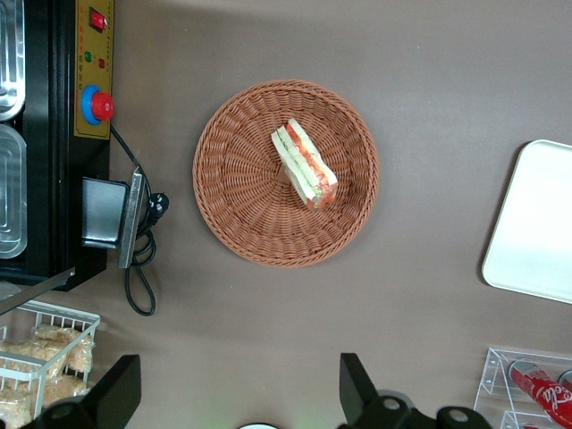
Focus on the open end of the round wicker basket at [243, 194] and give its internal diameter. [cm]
27.2
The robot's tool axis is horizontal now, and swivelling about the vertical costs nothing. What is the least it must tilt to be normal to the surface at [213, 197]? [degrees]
40
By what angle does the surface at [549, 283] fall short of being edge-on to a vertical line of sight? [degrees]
89
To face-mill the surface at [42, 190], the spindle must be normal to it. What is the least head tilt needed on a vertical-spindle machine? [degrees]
2
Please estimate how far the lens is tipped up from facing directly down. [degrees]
8
